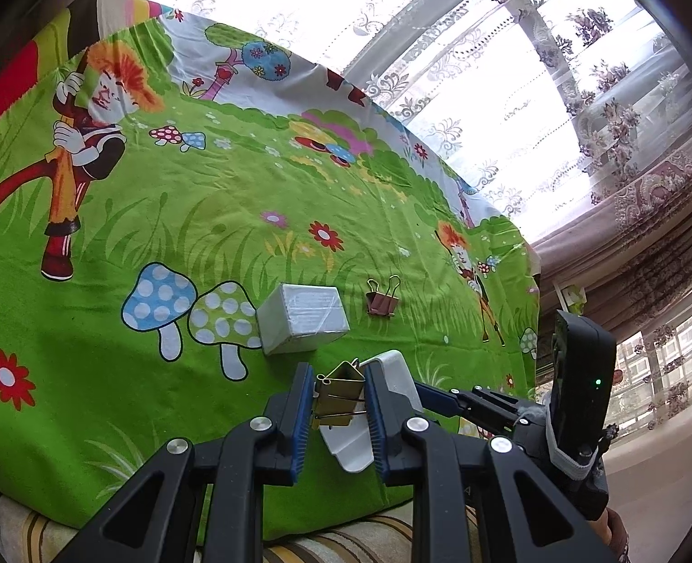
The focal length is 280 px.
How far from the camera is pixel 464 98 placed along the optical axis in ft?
1.75

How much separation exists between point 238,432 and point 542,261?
1173mm

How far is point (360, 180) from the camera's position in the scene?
0.40 metres

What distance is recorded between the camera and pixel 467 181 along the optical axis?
740 mm

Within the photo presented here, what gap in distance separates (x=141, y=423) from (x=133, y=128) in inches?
10.28

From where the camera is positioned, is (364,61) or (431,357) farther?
(364,61)

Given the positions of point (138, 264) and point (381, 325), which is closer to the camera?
point (138, 264)

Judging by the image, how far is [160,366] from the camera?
12.8 centimetres

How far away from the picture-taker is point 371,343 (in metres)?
0.24

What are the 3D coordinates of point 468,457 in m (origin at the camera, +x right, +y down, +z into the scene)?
(0.036, 0.050, 0.064)

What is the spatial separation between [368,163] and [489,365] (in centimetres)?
37.9

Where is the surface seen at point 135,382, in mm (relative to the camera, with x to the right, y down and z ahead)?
(-115, 54, 114)

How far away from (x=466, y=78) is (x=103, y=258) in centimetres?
73.1

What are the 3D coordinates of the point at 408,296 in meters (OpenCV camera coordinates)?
(0.071, 0.017, 0.314)

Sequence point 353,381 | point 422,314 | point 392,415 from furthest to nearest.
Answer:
1. point 422,314
2. point 353,381
3. point 392,415

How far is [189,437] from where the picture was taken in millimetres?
120

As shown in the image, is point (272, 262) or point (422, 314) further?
point (422, 314)

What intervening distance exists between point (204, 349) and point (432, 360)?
233 millimetres

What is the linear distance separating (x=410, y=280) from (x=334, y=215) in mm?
120

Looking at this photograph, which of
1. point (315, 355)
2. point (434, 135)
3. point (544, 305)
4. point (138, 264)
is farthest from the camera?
point (544, 305)

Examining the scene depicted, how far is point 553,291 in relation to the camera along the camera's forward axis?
3.460 feet

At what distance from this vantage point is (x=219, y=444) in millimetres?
68

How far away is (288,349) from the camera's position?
17.4cm
